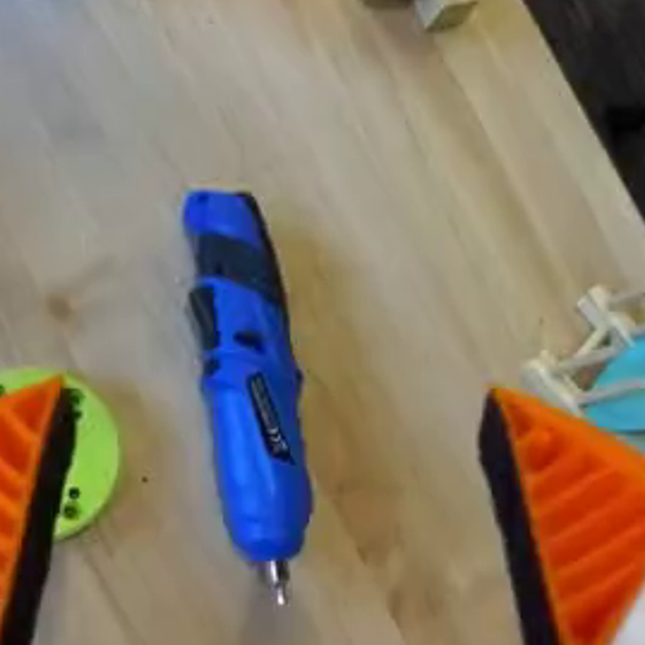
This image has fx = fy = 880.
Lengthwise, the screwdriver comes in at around 7.9 inches.
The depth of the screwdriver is 18.0 inches.
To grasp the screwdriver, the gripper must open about 2.0 inches.
